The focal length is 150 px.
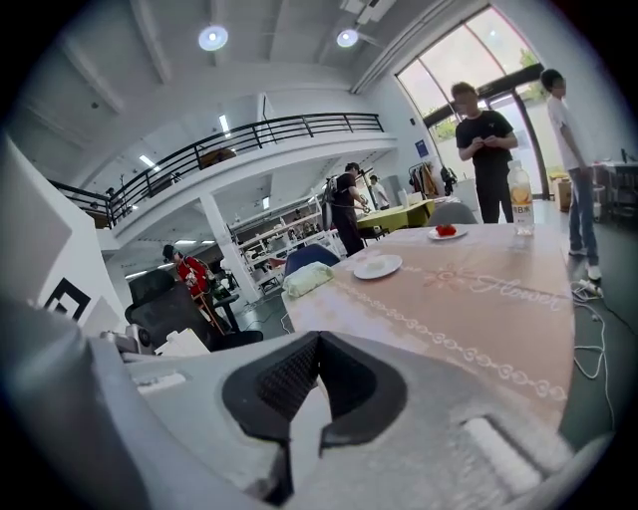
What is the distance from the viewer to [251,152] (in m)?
2.516

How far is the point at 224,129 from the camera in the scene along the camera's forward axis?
2775mm

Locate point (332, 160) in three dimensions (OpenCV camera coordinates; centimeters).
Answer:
(34.0, -260.2, 375.8)

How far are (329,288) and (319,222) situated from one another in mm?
3050

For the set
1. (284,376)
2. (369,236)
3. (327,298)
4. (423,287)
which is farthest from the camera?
(369,236)

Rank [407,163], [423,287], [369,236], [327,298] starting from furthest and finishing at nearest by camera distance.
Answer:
1. [407,163]
2. [369,236]
3. [327,298]
4. [423,287]

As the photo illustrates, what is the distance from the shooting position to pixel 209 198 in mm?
2366

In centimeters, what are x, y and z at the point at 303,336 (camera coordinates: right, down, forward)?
(-1.1, 5.4, 9.3)

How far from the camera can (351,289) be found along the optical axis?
15.42 inches

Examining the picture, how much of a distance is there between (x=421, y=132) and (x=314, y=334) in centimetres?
509.0

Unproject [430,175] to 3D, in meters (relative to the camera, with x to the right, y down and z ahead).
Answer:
(2.874, -2.074, 3.160)

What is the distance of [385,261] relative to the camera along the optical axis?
18.03 inches

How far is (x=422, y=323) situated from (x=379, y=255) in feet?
1.191

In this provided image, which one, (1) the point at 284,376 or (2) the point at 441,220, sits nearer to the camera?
(1) the point at 284,376

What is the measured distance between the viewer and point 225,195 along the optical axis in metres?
2.960

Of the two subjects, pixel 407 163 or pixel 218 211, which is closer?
pixel 218 211

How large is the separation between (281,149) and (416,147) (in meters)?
3.594

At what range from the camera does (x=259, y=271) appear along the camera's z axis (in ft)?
10.017

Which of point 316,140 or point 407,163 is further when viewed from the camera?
point 407,163

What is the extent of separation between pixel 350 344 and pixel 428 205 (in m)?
2.151

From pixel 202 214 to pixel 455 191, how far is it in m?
6.192

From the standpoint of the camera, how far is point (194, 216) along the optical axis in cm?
301.9

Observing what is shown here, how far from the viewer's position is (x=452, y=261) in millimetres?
298
